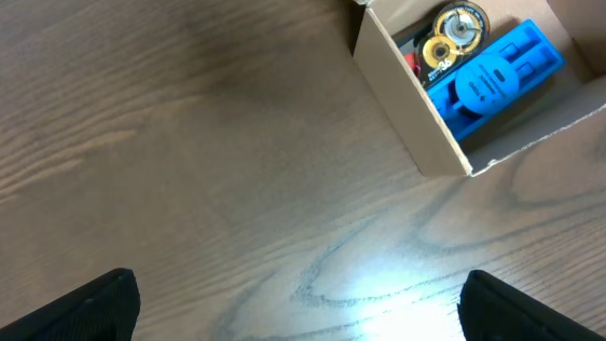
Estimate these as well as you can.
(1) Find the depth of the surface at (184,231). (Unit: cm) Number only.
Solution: 33.6
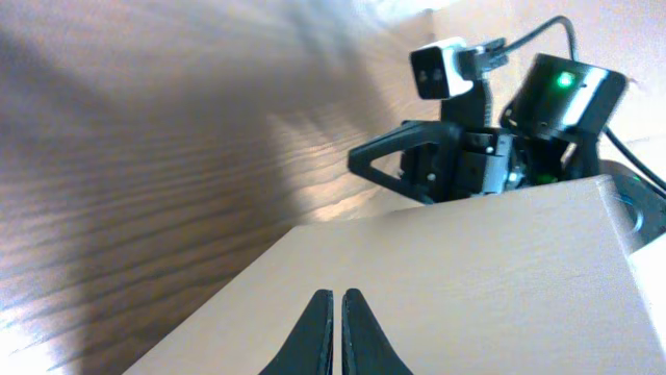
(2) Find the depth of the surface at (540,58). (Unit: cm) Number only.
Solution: 26.5
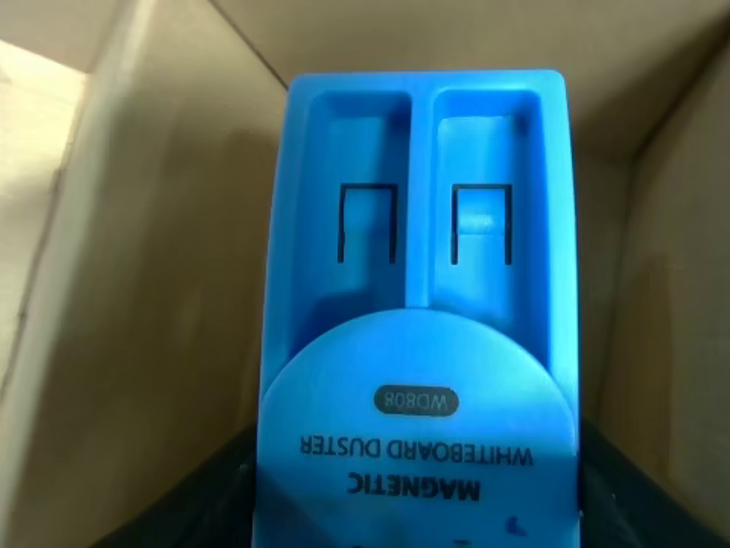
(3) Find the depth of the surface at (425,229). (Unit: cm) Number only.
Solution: 7.7
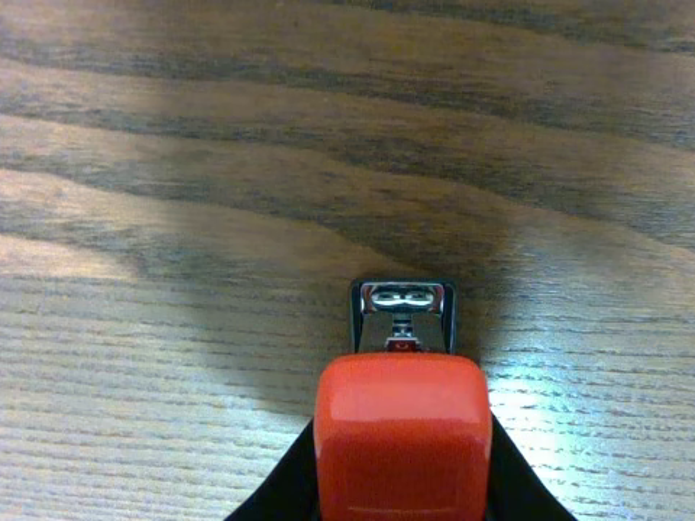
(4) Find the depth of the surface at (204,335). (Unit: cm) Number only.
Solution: 9.6
